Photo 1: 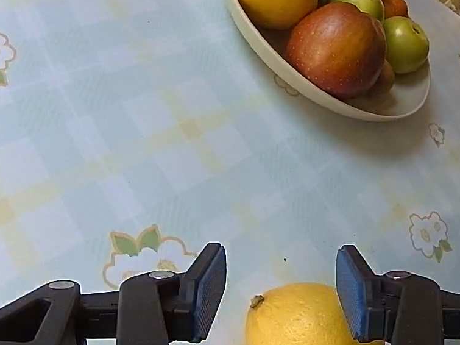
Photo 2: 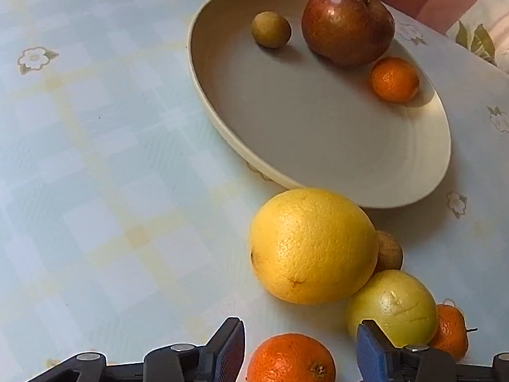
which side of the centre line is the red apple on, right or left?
Right.
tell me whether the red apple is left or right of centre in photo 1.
Right.
